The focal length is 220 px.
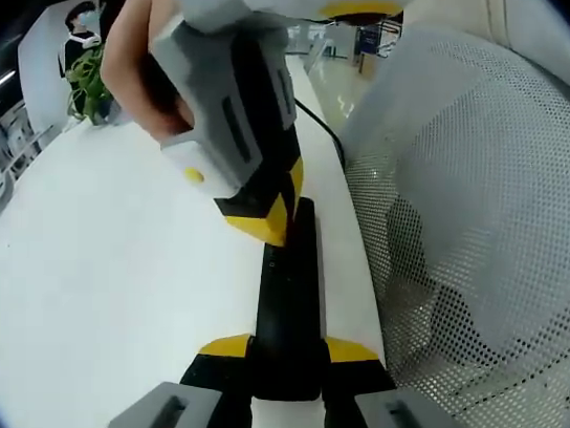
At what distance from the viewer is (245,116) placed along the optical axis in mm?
85

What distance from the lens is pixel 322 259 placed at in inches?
6.37

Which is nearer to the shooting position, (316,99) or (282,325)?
(282,325)

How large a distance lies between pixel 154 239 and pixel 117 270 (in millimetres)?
46

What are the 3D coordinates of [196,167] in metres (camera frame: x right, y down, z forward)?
(-0.033, -0.018, 0.077)

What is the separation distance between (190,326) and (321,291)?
93 mm

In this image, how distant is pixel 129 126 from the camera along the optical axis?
15.50 inches

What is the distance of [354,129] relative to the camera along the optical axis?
0.262 m

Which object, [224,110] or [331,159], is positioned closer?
[224,110]

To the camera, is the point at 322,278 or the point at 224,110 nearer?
the point at 224,110

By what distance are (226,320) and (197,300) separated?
2.7 cm

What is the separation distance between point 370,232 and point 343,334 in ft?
0.333

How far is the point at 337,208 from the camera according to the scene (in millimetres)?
199

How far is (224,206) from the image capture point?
111 mm

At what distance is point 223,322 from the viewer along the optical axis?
128 millimetres

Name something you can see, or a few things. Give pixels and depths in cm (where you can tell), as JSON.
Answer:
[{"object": "black remote control", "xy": [287, 303], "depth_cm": 12.8}, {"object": "black cable", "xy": [327, 130]}, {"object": "white table", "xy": [100, 303]}]

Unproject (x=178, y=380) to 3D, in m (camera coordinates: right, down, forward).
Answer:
(-0.068, 0.102, 0.098)

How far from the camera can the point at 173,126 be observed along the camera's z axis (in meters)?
0.074
